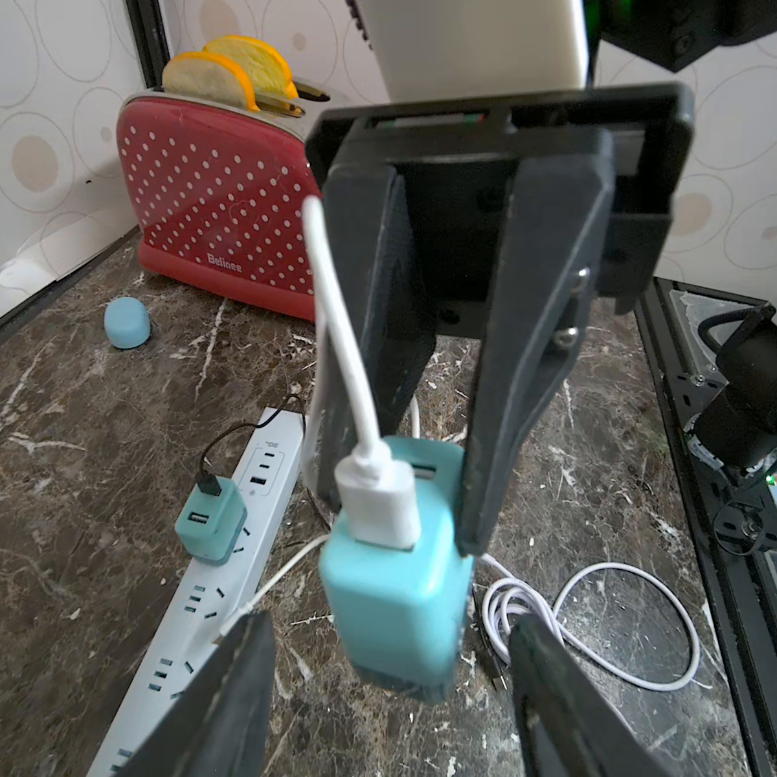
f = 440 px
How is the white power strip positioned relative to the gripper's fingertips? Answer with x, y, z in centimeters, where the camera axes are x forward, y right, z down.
[19.8, -11.7, 7.7]

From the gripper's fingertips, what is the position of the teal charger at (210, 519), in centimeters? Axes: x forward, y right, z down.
[17.9, -11.2, 2.7]

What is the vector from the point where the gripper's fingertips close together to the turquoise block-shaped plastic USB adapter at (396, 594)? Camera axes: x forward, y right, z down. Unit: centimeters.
[-1.7, 0.1, -1.6]

